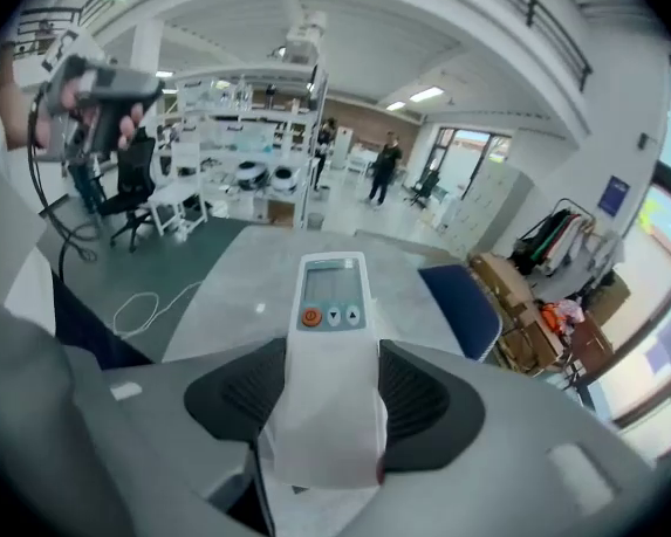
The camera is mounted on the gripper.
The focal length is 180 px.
Is distance camera to the grey table at <245, 289> smaller than 0.9 m? (yes/no)
yes
What's the range from the camera to the point at <480, 173>? (in metres) Reply in plain English.
In camera coordinates, the point at <480, 173> has a depth of 2.27 m.
What's the distance to the point at <466, 139> from the camera position? (in metres) Reply in plain English.
Measured from the camera, the point at <466, 139> is 3.15 m away.
Estimate, in the real 3D scene, the distance from the point at <499, 239> to the point at <480, 173>. (in metres) Reply in plain English.
The point at <499, 239> and the point at <480, 173> sit about 1.17 m from each other.
